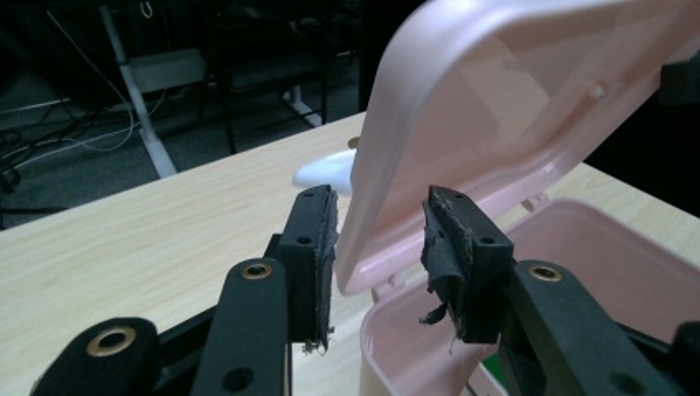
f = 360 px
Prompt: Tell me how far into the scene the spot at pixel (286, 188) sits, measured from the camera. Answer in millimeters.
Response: around 477 millimeters

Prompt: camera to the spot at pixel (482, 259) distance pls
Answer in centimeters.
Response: around 7.5 centimeters

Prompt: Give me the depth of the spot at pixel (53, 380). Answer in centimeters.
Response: around 4.8 centimeters

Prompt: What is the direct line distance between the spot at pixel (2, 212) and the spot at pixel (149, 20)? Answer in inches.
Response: around 37.9 inches

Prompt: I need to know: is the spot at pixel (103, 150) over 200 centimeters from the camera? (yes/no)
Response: no

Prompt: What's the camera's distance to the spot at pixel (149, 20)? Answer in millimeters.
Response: around 1587 millimeters

